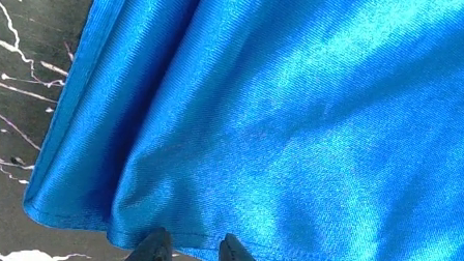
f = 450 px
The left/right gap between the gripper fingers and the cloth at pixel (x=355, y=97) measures 5.5 cm right.
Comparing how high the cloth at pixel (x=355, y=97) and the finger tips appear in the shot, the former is higher.
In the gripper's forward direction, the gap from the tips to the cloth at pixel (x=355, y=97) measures 3.8 cm.
